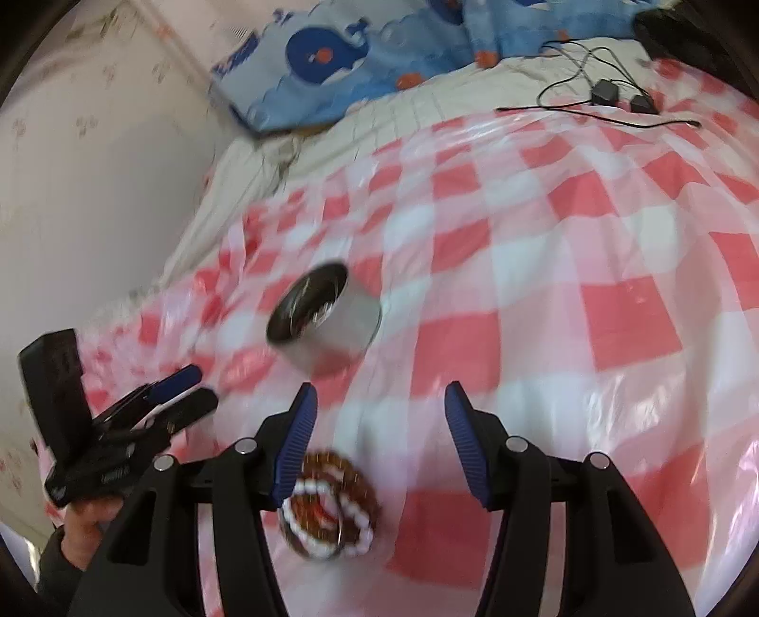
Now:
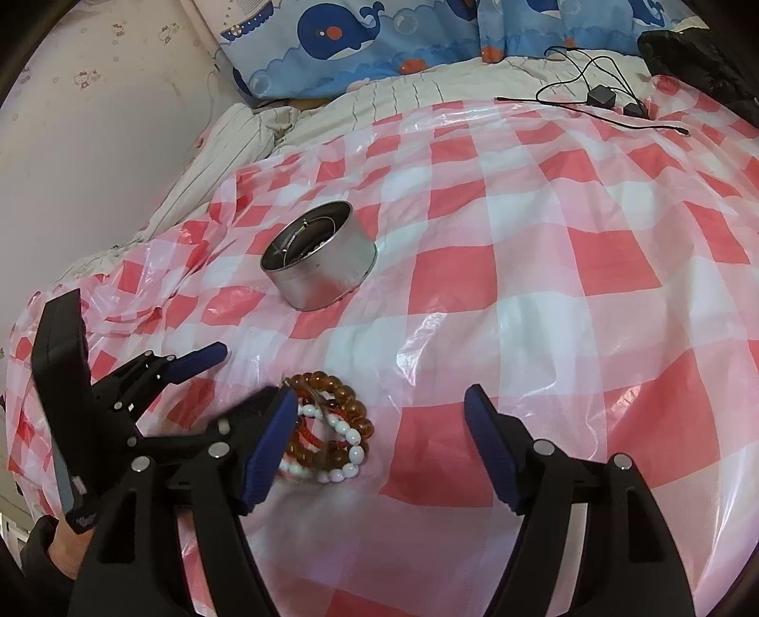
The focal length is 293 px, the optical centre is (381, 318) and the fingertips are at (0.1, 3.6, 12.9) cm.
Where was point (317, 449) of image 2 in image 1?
[330, 526]
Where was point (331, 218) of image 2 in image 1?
[332, 279]
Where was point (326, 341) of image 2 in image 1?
[334, 417]
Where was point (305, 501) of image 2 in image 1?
[321, 572]
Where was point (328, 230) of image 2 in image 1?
[331, 290]
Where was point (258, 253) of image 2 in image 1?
[267, 311]
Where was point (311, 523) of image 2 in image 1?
[326, 592]
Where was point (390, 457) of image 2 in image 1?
[395, 535]
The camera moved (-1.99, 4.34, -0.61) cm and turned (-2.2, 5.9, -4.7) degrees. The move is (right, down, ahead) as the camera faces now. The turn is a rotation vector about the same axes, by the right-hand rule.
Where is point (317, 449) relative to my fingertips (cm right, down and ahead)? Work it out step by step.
Same point in image 1: (330, 526)
Lens distortion: too large to triangulate
Depth by eye ~ 15.3 cm
Right of the camera ~ -3.7 cm
Down from the camera ~ 7.6 cm
Offset = (right, down, depth) - fingertips = (-3.7, 7.6, 15.3) - (0.1, 3.6, 12.9) = (-3.8, 4.0, 2.4) cm
Would closing now pinch that exact spot? no
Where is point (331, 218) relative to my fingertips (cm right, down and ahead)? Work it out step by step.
Same point in image 1: (332, 279)
Lens distortion: too large to triangulate
Depth by eye ~ 27.5 cm
Right of the camera ~ -4.9 cm
Down from the camera ~ -9.9 cm
Offset = (right, down, depth) - fingertips = (-4.9, -9.9, 27.5) - (0.1, 3.6, 12.9) = (-5.0, -13.5, 14.6) cm
Would closing now pinch that exact spot? no
